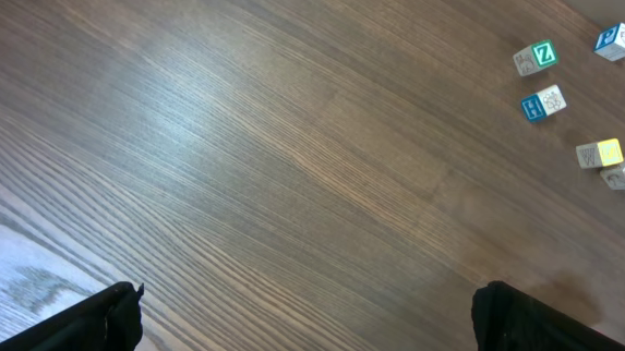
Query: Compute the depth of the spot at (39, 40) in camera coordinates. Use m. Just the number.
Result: 0.380
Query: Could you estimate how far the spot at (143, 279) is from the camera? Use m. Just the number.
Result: 0.368
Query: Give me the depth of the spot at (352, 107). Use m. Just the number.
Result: 0.418
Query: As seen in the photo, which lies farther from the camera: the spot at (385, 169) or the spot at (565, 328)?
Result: spot at (385, 169)
